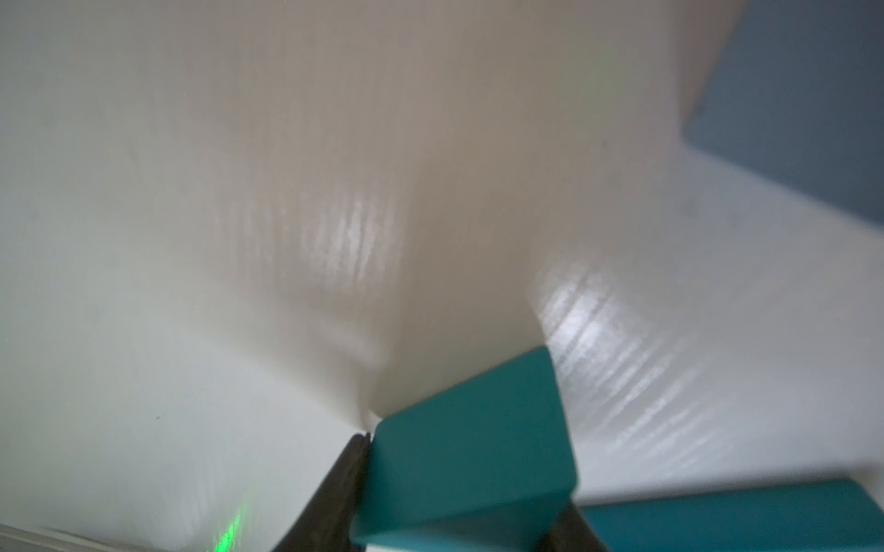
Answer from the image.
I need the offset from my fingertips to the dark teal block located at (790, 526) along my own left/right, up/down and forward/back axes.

right by 8.9 centimetres, down by 0.1 centimetres, back by 1.9 centimetres

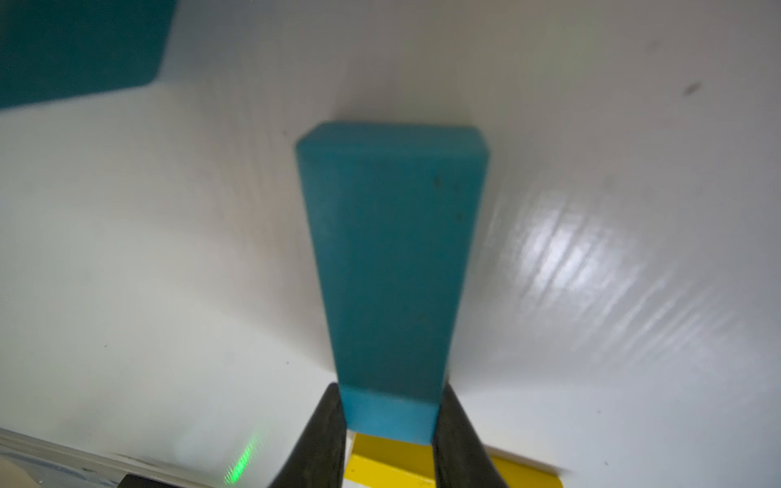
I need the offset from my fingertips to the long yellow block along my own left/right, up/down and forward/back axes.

left by 0.1 centimetres, down by 2.8 centimetres, back by 0.5 centimetres

